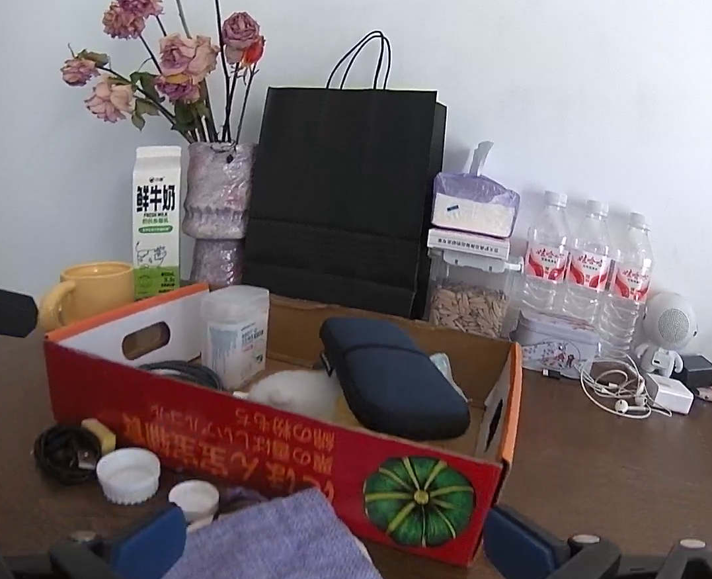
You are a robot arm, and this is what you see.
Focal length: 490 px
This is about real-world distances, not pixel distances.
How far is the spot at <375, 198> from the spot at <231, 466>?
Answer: 0.445 meters.
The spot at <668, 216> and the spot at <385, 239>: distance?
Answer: 0.426 meters.
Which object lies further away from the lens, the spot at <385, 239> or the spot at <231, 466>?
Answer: The spot at <385, 239>.
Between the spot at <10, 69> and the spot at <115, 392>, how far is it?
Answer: 1.208 meters.
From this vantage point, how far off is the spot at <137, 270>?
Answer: 0.698 meters.
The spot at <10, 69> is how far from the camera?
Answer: 0.967 meters.
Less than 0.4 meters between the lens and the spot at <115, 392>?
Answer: Yes.
